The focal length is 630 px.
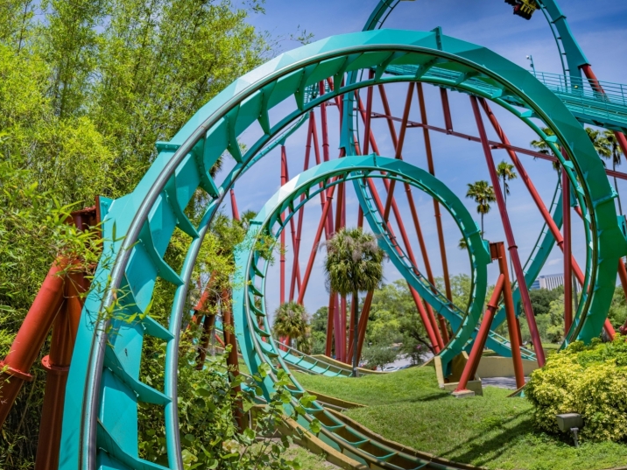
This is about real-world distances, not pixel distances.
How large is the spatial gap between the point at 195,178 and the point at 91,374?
1.61m

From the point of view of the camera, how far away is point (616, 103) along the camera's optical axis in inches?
503

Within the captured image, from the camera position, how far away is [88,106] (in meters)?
5.78

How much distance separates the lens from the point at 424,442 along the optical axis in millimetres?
10103

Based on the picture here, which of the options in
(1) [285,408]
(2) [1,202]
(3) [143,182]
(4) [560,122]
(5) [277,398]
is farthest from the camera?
(1) [285,408]

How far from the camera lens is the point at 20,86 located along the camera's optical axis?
4658 millimetres

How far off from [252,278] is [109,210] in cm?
890

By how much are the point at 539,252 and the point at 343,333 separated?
293 inches

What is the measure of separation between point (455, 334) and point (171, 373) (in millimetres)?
14037

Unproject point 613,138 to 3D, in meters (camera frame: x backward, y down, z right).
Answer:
(-25.36, -3.92, 12.22)

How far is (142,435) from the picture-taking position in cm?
437

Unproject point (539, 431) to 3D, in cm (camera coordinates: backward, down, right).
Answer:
(-912, 289, 332)

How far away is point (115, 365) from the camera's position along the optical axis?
314cm

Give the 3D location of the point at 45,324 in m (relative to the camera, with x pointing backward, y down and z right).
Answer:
(-3.41, 0.48, -1.43)

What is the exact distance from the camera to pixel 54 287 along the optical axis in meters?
3.40

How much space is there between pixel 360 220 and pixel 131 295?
18150mm

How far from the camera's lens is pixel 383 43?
540 centimetres

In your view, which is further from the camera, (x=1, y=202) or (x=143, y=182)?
(x=143, y=182)

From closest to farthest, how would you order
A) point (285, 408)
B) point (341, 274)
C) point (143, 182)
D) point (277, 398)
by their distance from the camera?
point (143, 182) → point (277, 398) → point (285, 408) → point (341, 274)

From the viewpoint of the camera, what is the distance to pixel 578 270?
1419cm

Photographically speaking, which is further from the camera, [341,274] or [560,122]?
[341,274]

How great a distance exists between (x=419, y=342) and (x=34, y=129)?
32345 millimetres

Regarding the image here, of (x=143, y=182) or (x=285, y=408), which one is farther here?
(x=285, y=408)
